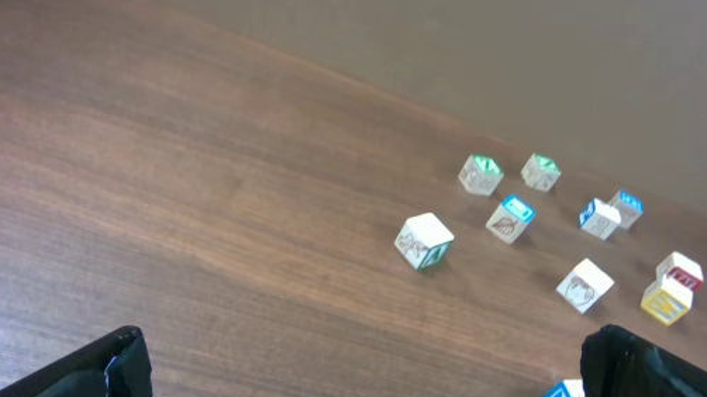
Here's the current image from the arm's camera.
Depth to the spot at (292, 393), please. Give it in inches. About 10.1 inches from the camera.
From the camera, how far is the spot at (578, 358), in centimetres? About 34.9 centimetres.
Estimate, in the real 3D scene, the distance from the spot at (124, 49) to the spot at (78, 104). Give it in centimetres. They're about 11.6 centimetres apart.
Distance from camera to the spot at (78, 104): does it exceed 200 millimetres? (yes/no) yes
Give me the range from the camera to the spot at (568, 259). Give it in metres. It's roughly 0.449 metres from the lens.
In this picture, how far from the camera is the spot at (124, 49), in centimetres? 46.9 centimetres or so.
